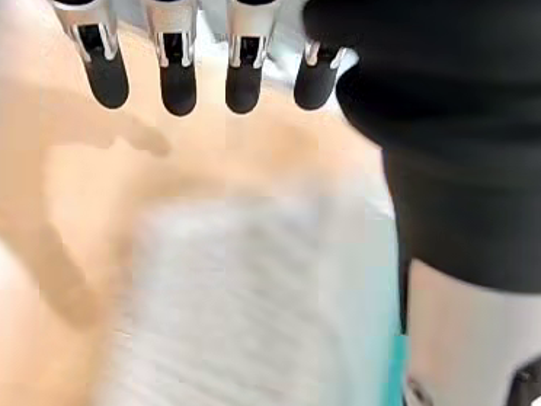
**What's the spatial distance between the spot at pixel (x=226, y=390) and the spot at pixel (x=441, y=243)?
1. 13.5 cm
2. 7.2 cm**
1. 13.5 cm

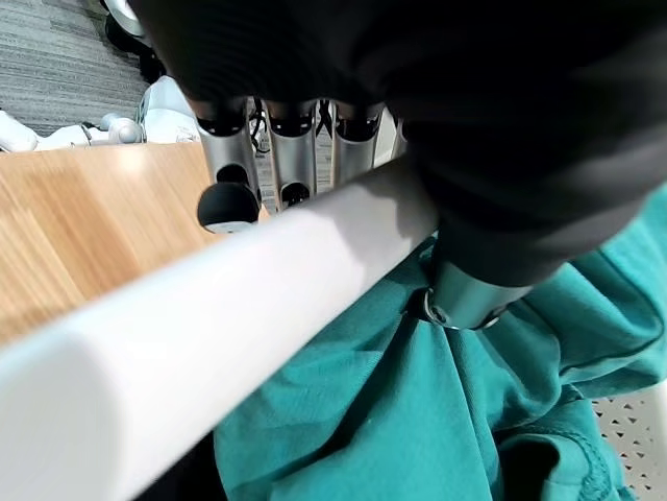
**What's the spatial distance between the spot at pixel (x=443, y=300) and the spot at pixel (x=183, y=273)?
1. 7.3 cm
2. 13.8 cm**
1. 7.3 cm

